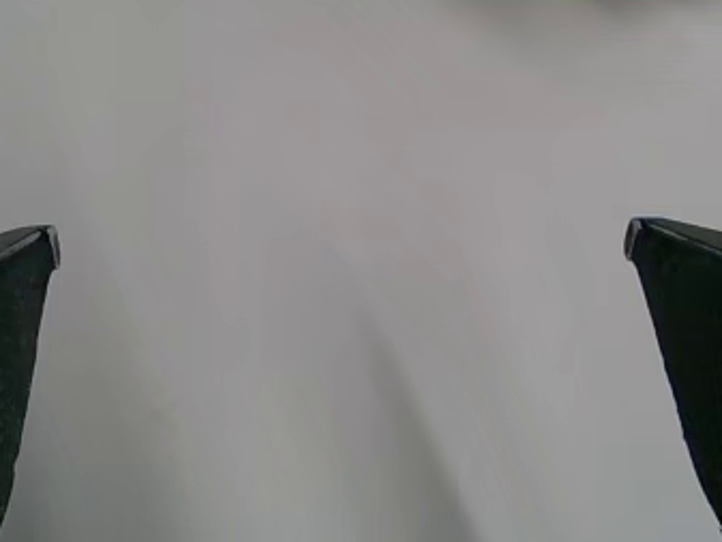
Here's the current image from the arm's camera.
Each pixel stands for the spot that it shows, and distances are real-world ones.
| d(the spot at (378, 429), the spot at (258, 485)) | 2.5 centimeters. |
| distance camera to the spot at (206, 493) | 15.6 centimeters. |
| lens-to-spot at (283, 401) distance | 16.6 centimeters. |
| depth of the spot at (693, 335) | 9.0 centimeters. |
| viewer distance to the spot at (181, 339) | 17.3 centimeters. |
| the spot at (22, 307) z distance from camera | 8.9 centimeters. |
